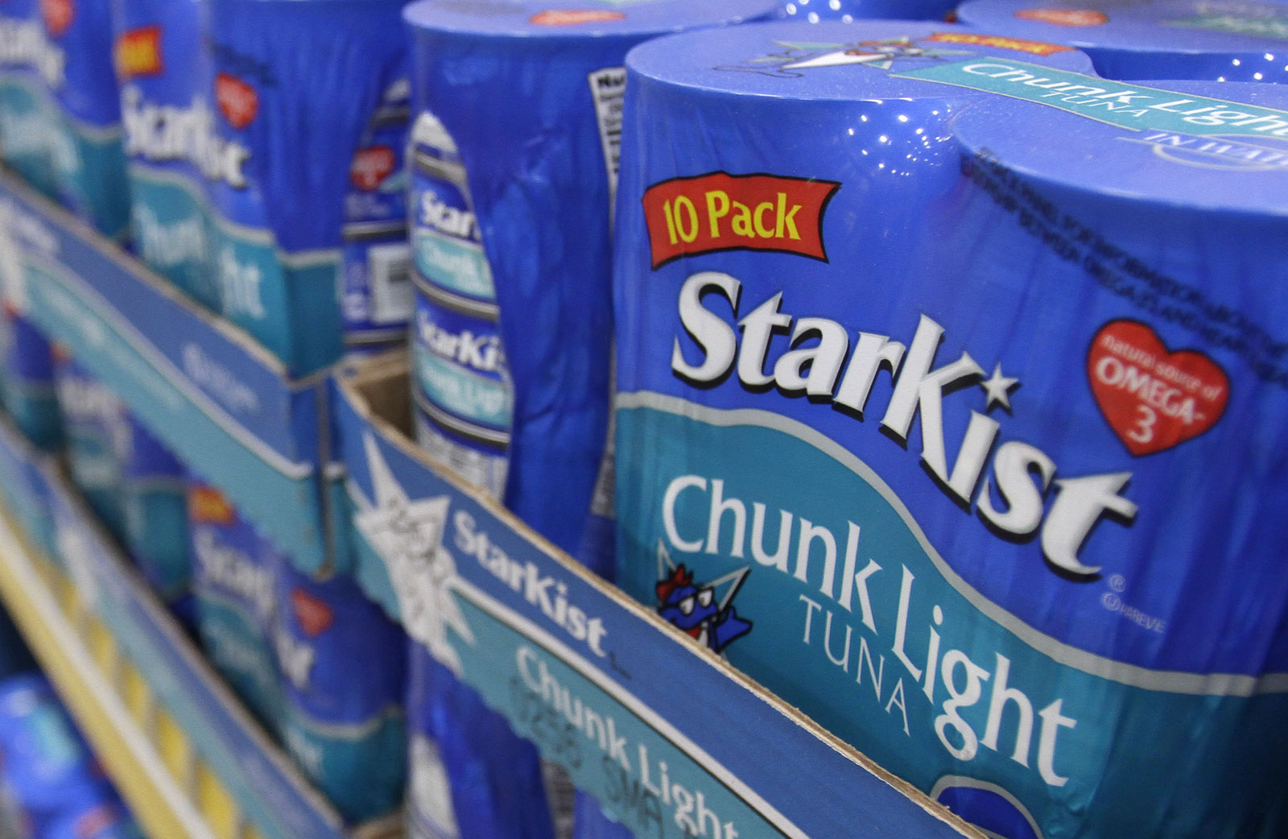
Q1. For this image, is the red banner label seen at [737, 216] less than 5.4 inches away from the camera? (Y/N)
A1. N

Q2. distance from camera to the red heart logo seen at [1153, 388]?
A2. about 9 inches

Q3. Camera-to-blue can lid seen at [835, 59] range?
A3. about 12 inches

